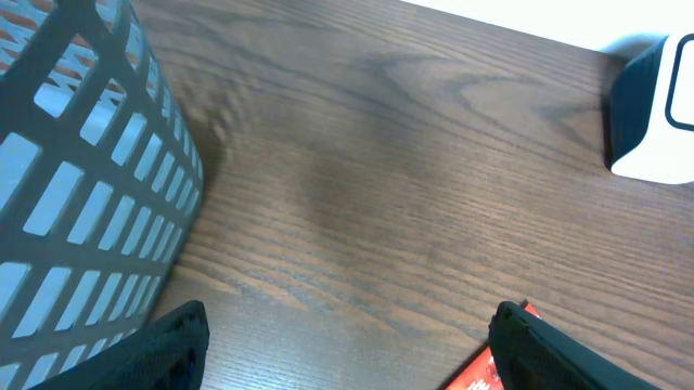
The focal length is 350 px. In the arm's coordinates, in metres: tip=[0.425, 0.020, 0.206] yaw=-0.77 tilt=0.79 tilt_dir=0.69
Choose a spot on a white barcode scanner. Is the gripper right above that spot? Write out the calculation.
White barcode scanner: at (652, 99)
Spot straight below the gripper: (320, 314)
Error right in the image ~ 0.286 m
Error up in the image ~ 0.184 m
Image right, in the arm's axes = (cos(yaw), sin(yaw)) = (cos(-0.77), sin(-0.77)) = (0.718, -0.696)
Image up, in the arm's axes = (-sin(yaw), cos(yaw)) = (0.696, 0.718)
Move = error right * image right + error up * image up = 0.286 * (0.718, -0.696) + 0.184 * (0.696, 0.718) = (0.333, -0.067) m
New position = tip + move = (0.425, 0.020) + (0.333, -0.067) = (0.758, -0.047) m
Distance to move = sqrt(0.333**2 + (-0.067)**2) = 0.340 m
Lined up (within 0.02 m)? 0.340 >= 0.02, so no
